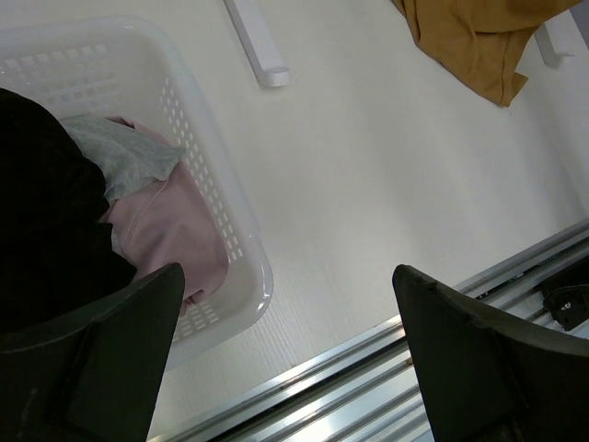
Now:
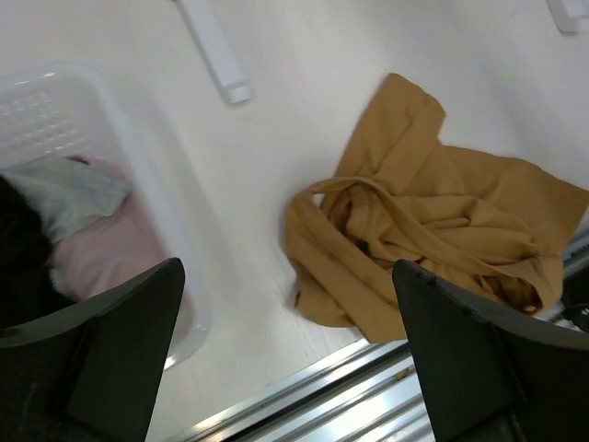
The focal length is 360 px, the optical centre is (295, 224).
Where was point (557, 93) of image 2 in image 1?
[544, 117]
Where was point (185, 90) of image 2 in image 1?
[221, 68]
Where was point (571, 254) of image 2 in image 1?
[548, 258]
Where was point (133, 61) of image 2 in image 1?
[170, 31]
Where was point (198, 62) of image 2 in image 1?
[235, 42]
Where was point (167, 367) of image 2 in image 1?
[228, 335]
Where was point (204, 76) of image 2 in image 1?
[241, 57]
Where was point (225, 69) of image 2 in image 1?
[265, 53]
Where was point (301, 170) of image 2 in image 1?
[329, 160]
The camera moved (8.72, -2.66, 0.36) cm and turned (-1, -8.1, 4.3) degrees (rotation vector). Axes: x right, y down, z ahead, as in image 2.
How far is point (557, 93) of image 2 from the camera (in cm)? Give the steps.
In image 1: (544, 117)
Lens distortion: small
With the camera's turn undone = (544, 117) rotated by (1, 8.1, -4.3) degrees = (619, 74)
Disparity in x = 619 - 557 = 62 px
Pixels from centre = 619 - 295 = 324 px
Depth = (focal length * move right - pixels from centre * move ahead) / disparity = (360 * 8.72 - 324 * 0.36) / 62 = (3139.2 - 116.64) / 62 = 3022.56 / 62 = 48.8 cm
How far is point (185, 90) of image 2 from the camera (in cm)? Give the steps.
In image 1: (221, 68)
Lens distortion: small
With the camera's turn undone = (221, 68) rotated by (1, 8.1, -4.3) degrees = (261, 68)
Disparity in x = 261 - 185 = 76 px
Pixels from centre = 261 - 295 = -34 px
Depth = (focal length * move right - pixels from centre * move ahead) / disparity = (360 * 8.72 - (-34) * 0.36) / 76 = (3139.2 - (-12.24)) / 76 = 3151.44 / 76 = 41.5 cm
